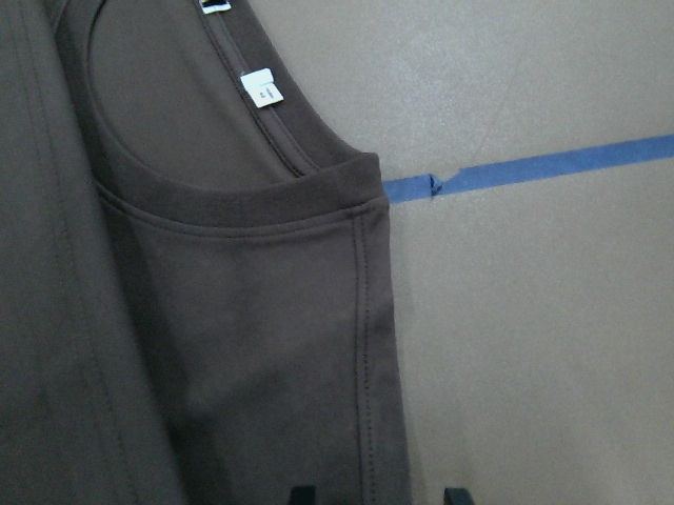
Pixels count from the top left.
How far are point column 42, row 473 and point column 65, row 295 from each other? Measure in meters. about 0.062 m
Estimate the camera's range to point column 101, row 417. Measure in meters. about 0.166 m
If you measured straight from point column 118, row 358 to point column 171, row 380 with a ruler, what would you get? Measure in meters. about 0.020 m
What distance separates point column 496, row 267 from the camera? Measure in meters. about 0.184 m
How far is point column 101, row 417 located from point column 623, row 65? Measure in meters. about 0.251 m
